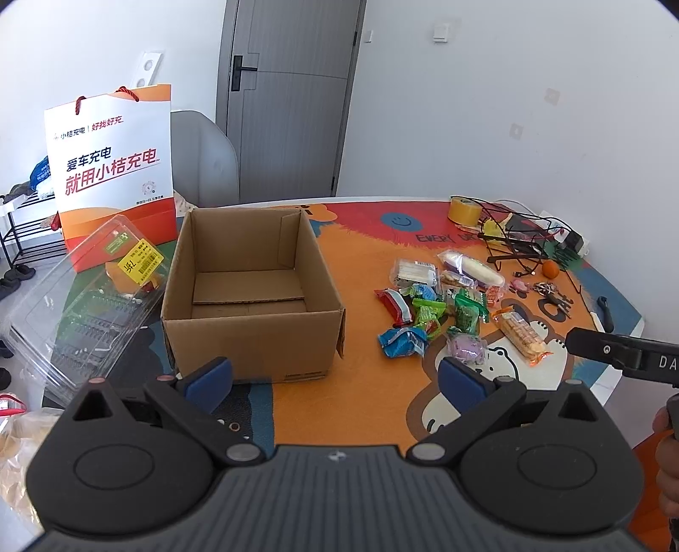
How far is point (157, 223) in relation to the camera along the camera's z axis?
0.46 metres

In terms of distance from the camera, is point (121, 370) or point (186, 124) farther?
point (186, 124)

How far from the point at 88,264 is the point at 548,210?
3.688 feet

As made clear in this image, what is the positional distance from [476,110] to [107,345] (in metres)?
1.31

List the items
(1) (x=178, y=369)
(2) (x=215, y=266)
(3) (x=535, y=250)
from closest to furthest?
(1) (x=178, y=369), (2) (x=215, y=266), (3) (x=535, y=250)

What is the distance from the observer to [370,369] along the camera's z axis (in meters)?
0.34

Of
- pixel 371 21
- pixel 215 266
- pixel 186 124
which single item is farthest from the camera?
pixel 371 21

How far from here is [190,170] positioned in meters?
0.89

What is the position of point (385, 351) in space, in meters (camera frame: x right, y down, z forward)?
(0.055, 0.074, 0.343)

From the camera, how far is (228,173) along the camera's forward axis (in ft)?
3.10

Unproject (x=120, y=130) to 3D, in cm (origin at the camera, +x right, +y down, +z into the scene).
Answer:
(-30.2, -21.7, 32.7)

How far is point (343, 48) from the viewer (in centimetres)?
161.0

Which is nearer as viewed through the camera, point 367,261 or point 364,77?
point 367,261

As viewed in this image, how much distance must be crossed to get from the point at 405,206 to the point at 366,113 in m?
1.31

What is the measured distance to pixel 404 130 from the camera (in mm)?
1432

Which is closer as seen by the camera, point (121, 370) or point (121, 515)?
point (121, 515)

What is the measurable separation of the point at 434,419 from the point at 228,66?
6.398 ft

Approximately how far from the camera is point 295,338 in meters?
0.26

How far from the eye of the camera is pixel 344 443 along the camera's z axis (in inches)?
10.35

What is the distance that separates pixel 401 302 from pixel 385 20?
5.892 feet

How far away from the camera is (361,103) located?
1740 millimetres

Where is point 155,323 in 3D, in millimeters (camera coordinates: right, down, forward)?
(-219, 47, 338)

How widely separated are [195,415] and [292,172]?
214.9cm
